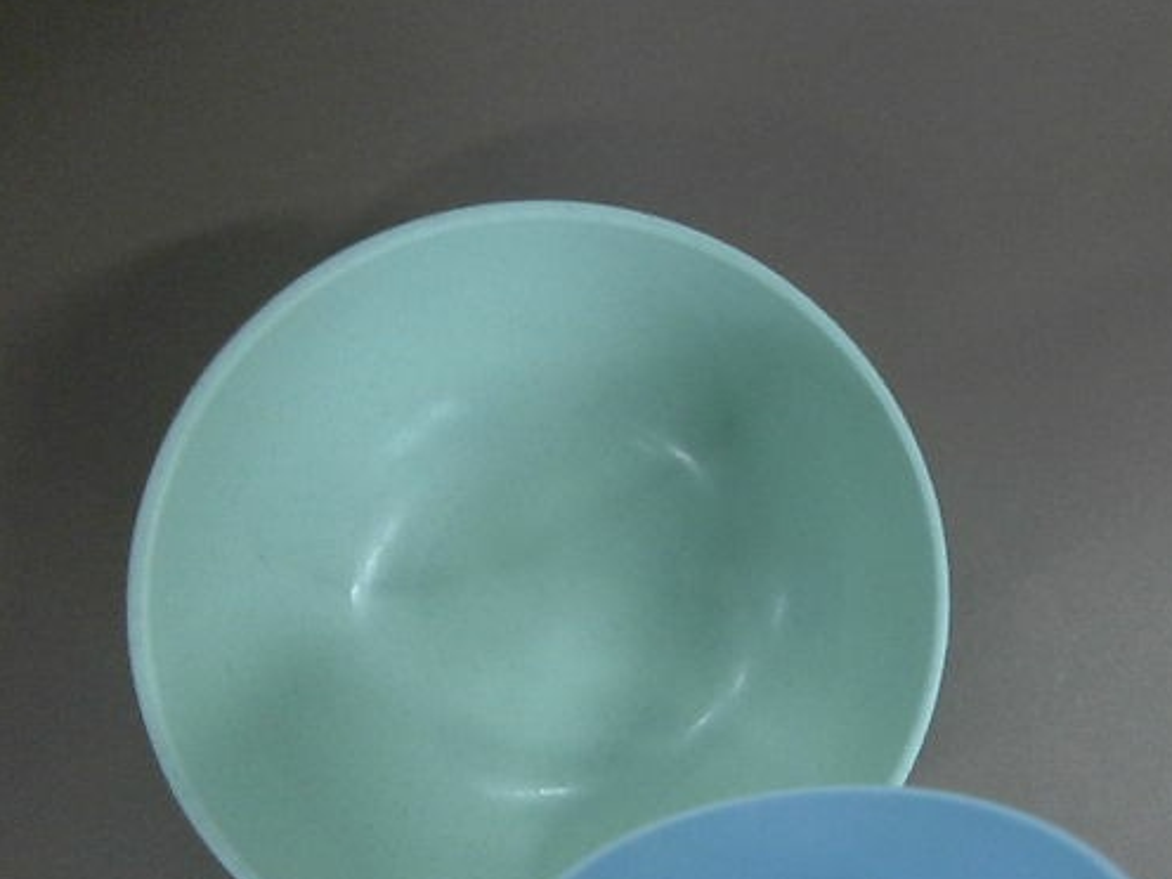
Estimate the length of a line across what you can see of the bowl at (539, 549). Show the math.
Actual size ≈ 13.7 cm
Edge pixels: (156, 750), (880, 386)
Size in pixels = √((880 - 156)² + (750 - 386)²) = 810 px
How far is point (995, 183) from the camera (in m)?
0.27
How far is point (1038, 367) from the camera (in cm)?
26.7
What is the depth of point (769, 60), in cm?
25.5
